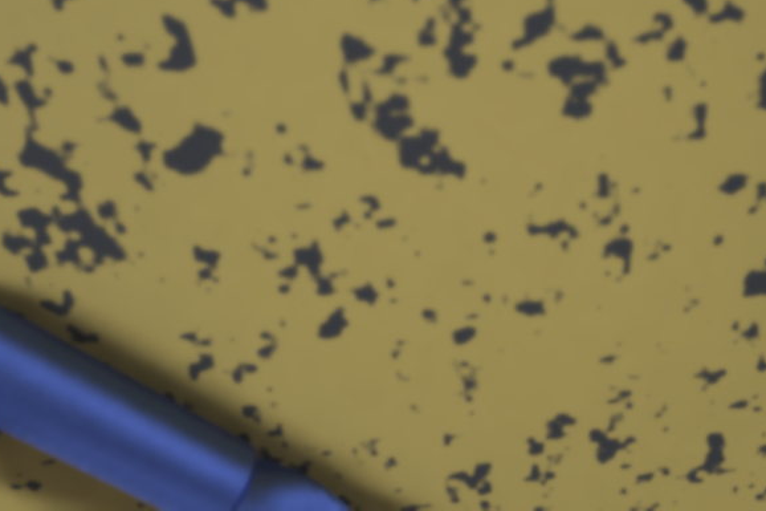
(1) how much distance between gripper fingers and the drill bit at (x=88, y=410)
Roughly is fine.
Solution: 35 millimeters
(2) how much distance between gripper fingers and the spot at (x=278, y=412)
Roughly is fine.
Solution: 15 millimeters
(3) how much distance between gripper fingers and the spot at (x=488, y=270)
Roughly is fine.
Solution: 25 millimeters
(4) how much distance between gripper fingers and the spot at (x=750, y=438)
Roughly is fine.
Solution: 50 millimeters
